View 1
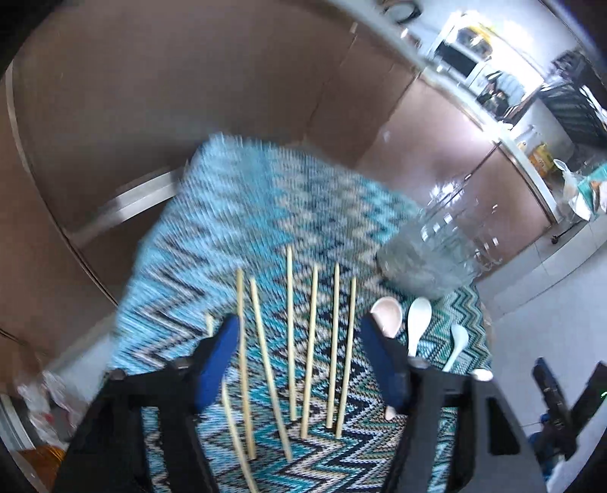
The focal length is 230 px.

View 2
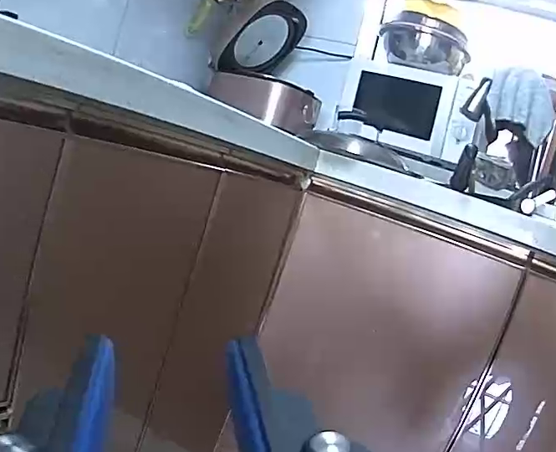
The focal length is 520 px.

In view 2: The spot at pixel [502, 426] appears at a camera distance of eighty-three centimetres.
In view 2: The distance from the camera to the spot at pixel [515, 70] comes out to one hundred fourteen centimetres.
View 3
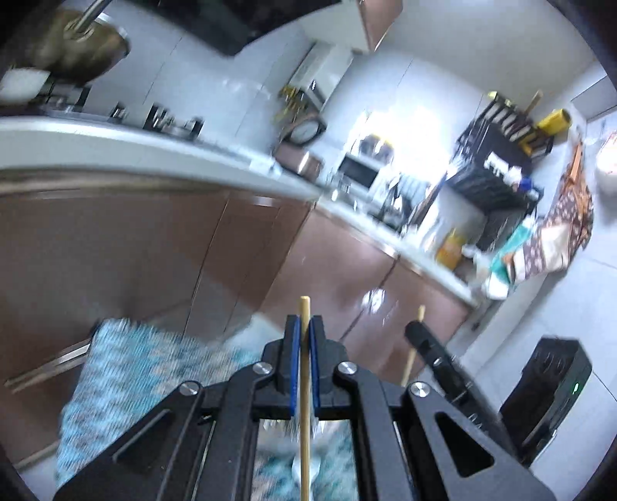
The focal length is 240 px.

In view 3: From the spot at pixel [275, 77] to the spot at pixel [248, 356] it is one hundred thirty-five centimetres.
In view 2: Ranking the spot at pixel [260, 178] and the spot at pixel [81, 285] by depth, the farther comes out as the spot at pixel [260, 178].
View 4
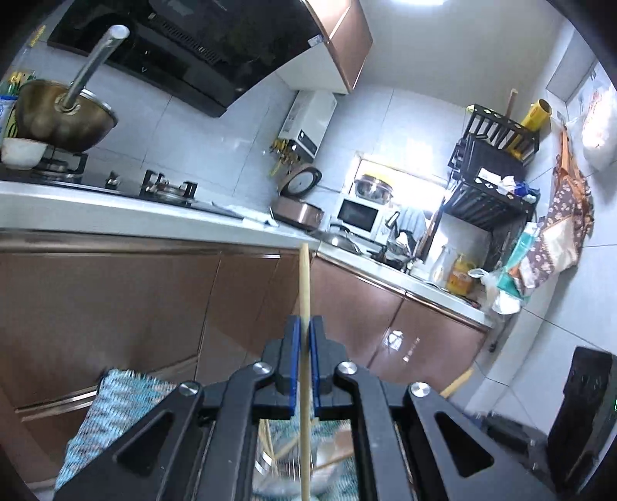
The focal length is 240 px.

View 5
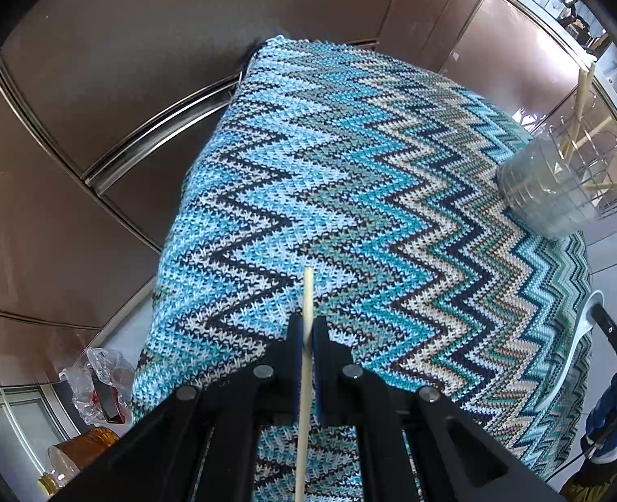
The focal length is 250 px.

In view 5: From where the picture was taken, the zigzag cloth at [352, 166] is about nineteen centimetres away.
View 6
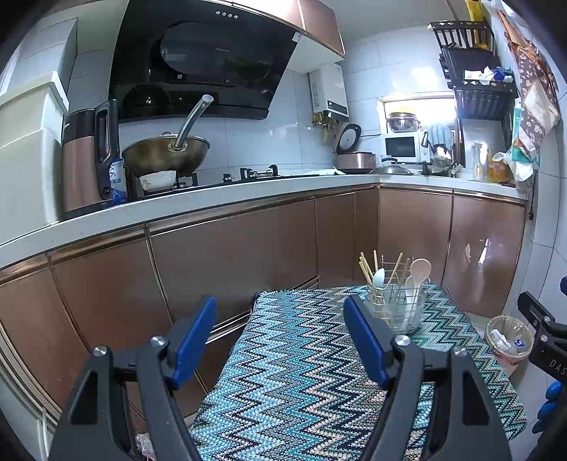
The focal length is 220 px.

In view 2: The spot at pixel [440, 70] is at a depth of one hundred forty-four centimetres.
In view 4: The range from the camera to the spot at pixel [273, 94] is one hundred fifteen centimetres.
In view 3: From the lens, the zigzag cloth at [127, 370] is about twenty-nine centimetres away.
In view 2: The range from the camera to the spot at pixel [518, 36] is one hundred forty-two centimetres.
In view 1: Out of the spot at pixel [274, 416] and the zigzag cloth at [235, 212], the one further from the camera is the zigzag cloth at [235, 212].
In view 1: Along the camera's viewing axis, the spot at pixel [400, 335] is twenty-eight centimetres out.
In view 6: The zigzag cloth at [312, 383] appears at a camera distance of thirty-four centimetres.
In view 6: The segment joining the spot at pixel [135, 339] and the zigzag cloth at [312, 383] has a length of forty-three centimetres.
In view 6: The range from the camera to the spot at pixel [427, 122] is one hundred twenty-six centimetres.
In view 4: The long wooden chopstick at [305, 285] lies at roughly thirteen centimetres from the camera.
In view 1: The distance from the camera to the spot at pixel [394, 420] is twenty-one centimetres.
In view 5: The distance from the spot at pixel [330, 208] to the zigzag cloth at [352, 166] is four centimetres.
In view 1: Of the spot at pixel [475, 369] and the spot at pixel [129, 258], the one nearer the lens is the spot at pixel [475, 369].
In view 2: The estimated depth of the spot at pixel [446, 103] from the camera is one hundred thirty-eight centimetres.
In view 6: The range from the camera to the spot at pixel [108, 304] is thirty-seven centimetres.
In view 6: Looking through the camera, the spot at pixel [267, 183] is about sixty-two centimetres away.
